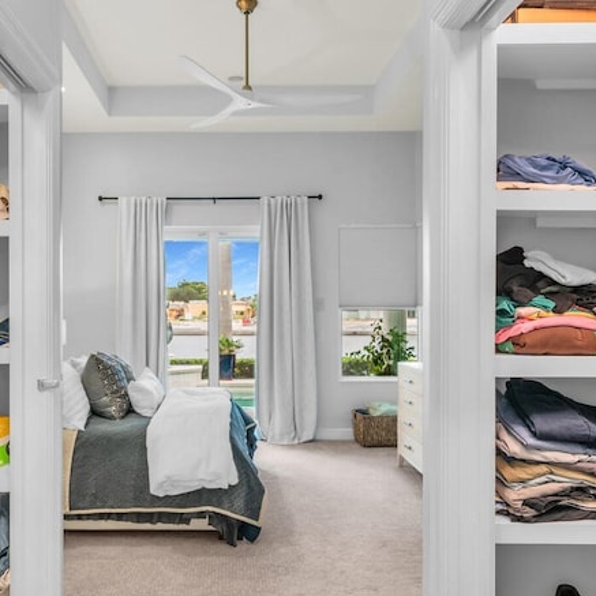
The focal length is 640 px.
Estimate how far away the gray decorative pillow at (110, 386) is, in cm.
364.8
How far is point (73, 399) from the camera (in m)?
3.502
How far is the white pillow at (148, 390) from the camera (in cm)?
369.3
